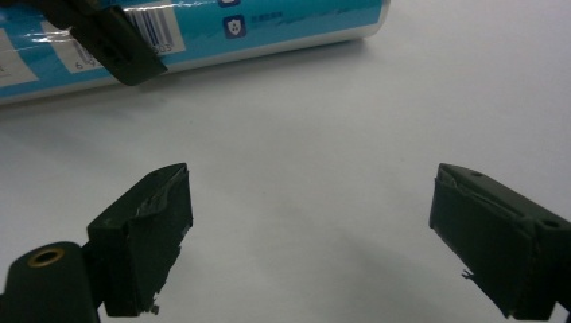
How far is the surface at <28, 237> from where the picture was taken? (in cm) roughly 13cm
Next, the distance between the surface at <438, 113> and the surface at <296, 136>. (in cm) roughly 9cm
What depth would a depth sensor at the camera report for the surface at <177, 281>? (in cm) roughly 12cm
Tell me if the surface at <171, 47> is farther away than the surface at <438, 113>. no
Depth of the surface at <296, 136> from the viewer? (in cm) roughly 16cm
